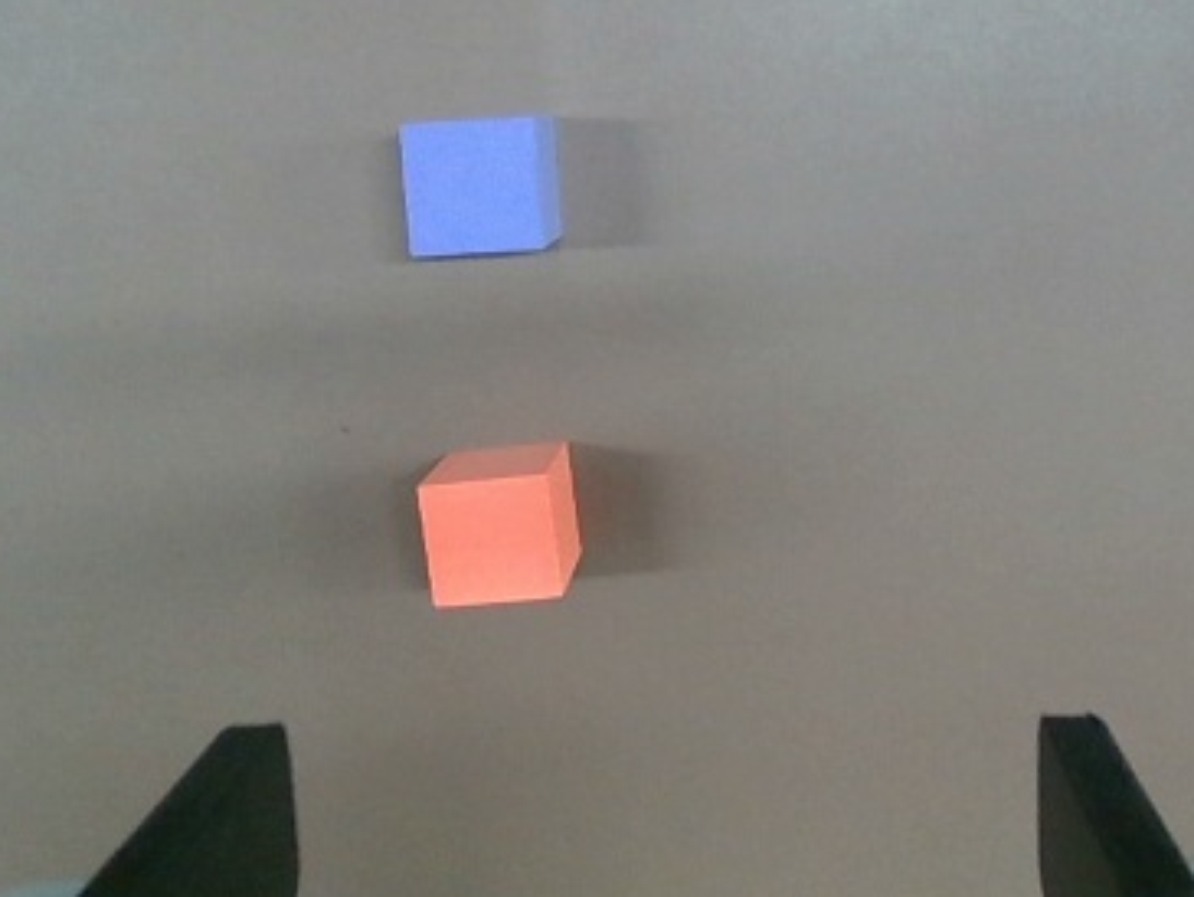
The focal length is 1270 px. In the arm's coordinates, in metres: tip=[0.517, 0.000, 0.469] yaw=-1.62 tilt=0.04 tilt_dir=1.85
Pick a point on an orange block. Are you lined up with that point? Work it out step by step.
Orange block: pixel (498, 525)
Spot straight below the gripper: (756, 276)
Gap right in the image ≈ -0.122 m
Gap up in the image ≈ -0.109 m
Image right, in the arm's axes = (cos(yaw), sin(yaw)) = (cos(-1.62), sin(-1.62)) = (-0.049, -0.999)
Image up, in the arm's axes = (-sin(yaw), cos(yaw)) = (0.999, -0.049)
Move = gap right · image right + gap up · image up = -0.122 · (-0.049, -0.999) + (-0.109) · (0.999, -0.049) = (-0.103, 0.127) m
Goal = tip + move = (0.517, 0.000) + (-0.103, 0.127) = (0.414, 0.127) m
Length of the move = √((-0.103)² + 0.127²) = 0.164 m
Lined up (within 0.02 m)? 0.164 ≥ 0.02, so no
